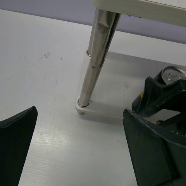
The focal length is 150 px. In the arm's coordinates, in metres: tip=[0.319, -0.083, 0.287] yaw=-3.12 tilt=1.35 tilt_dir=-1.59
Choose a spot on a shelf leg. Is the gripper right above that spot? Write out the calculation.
Shelf leg: pixel (93, 58)
Where the gripper would land: (68, 147)
Gap right in the image ~ 0.020 m
Gap up in the image ~ 0.085 m
Image right, in the arm's axes = (cos(yaw), sin(yaw)) = (cos(-3.12), sin(-3.12)) = (-1.000, -0.022)
Image up, in the arm's axes = (-sin(yaw), cos(yaw)) = (0.022, -1.000)
Move = gap right * image right + gap up * image up = 0.020 * (-1.000, -0.022) + 0.085 * (0.022, -1.000) = (-0.018, -0.085) m
Goal = tip + move = (0.319, -0.083) + (-0.018, -0.085) = (0.301, -0.168) m
Distance to move = sqrt((-0.018)**2 + (-0.085)**2) = 0.087 m
Lined up (within 0.02 m)? 0.087 >= 0.02, so no
